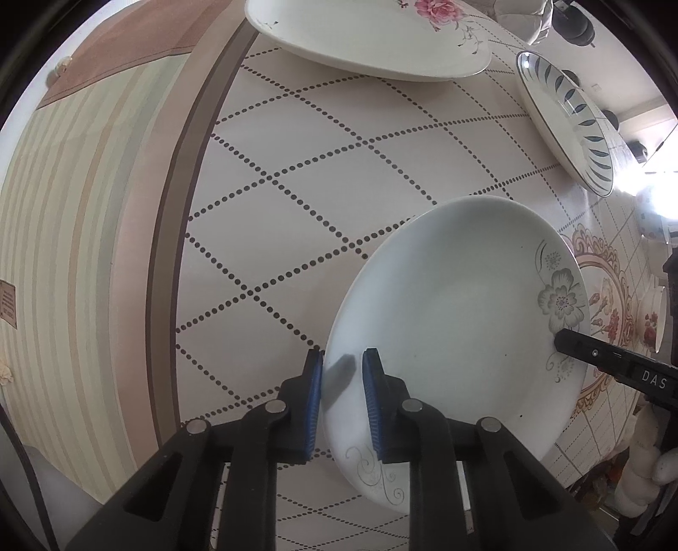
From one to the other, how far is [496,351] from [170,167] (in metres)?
0.255

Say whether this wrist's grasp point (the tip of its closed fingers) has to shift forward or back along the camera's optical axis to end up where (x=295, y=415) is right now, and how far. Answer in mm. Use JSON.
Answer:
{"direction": "back", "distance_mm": 55}

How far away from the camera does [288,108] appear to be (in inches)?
5.60

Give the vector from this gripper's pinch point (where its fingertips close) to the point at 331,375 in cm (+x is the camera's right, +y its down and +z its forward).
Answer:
(-0.4, 0.5, -1.6)

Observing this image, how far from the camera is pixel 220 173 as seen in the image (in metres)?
0.139

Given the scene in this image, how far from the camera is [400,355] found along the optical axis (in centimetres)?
13.9

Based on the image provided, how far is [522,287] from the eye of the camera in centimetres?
15.1

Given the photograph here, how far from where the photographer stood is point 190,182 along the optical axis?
0.446 feet

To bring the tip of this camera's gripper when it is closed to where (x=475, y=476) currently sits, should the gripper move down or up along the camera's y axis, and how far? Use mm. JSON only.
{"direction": "down", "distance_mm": 19}

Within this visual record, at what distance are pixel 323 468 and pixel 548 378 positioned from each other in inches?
7.24

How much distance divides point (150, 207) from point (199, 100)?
8.7 centimetres

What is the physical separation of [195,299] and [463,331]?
166 millimetres

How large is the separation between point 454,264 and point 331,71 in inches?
6.52

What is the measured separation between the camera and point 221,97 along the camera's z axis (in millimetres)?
135

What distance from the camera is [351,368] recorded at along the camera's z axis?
12.3 centimetres

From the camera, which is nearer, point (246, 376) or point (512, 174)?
point (246, 376)

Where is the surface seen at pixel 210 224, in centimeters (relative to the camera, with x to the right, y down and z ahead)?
(-7.8, -3.9, 13.9)

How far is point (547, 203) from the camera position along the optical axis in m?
0.173

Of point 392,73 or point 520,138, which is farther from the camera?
point 520,138

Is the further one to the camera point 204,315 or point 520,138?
point 520,138

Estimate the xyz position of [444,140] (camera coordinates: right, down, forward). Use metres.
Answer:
(0.076, -0.109, 0.157)

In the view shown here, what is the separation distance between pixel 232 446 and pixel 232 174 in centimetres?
14.5

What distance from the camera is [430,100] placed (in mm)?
155

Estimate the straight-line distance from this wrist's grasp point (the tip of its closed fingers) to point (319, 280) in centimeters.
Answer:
4.5

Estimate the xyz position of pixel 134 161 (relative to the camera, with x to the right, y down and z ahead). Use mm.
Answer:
(-152, -94, 128)
